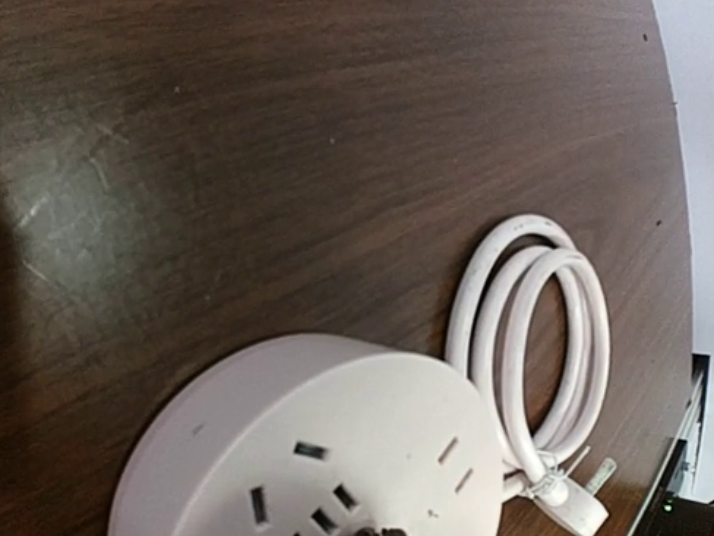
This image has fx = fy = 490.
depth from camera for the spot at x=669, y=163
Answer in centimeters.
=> 34.4 cm
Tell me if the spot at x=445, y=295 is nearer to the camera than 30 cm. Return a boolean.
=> true
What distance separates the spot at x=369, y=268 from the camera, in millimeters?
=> 130 mm
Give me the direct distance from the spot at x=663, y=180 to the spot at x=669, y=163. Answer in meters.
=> 0.030 m
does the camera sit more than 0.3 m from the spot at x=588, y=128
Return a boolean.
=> false
